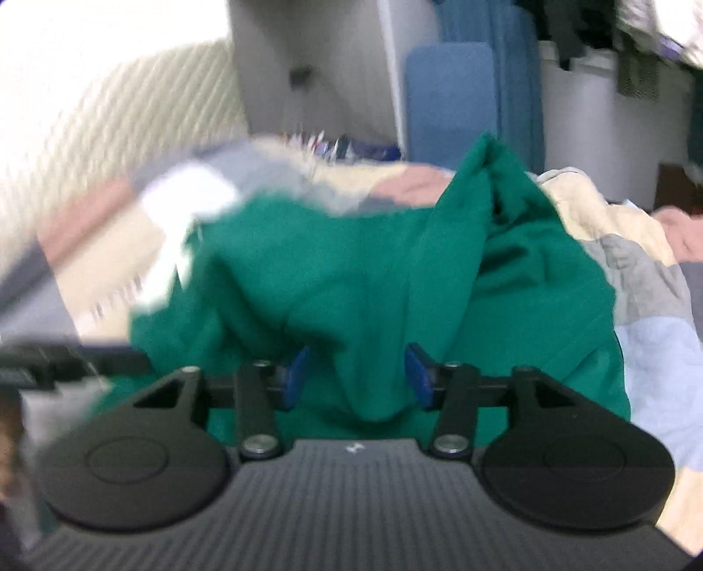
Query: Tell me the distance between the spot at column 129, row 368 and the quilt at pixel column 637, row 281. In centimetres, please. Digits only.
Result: 48.5
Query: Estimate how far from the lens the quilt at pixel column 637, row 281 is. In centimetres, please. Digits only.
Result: 27.4
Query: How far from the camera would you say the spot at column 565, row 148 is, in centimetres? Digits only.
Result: 188.9
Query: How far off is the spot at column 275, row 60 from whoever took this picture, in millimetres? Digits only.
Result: 1201
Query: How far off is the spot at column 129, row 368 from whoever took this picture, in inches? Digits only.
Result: 7.1
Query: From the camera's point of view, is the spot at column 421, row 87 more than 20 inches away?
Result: yes
